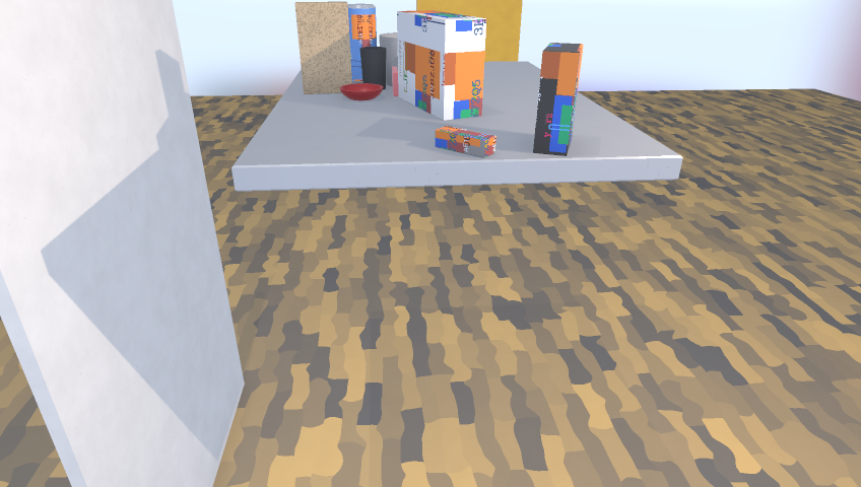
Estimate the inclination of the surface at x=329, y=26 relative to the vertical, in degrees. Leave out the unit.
0

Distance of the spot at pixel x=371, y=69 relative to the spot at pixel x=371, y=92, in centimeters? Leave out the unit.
9.0

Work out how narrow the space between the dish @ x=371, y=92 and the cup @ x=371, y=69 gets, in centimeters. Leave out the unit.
2.3

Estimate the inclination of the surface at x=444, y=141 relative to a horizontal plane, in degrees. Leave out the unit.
90

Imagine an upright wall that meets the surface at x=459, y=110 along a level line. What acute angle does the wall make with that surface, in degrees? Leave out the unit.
0

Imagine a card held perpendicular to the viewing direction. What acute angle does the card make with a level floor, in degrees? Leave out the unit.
63

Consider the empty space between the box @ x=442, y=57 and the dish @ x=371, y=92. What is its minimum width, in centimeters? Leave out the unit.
2.5

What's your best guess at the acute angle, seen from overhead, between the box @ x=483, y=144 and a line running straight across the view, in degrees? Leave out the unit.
37

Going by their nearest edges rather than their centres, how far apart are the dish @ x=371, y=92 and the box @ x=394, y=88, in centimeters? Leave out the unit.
1.8

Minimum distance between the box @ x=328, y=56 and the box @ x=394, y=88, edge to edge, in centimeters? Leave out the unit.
6.9

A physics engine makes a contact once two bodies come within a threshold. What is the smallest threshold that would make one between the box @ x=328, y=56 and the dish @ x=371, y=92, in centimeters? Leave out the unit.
0.9

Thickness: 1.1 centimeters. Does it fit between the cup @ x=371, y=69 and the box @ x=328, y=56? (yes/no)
Yes.

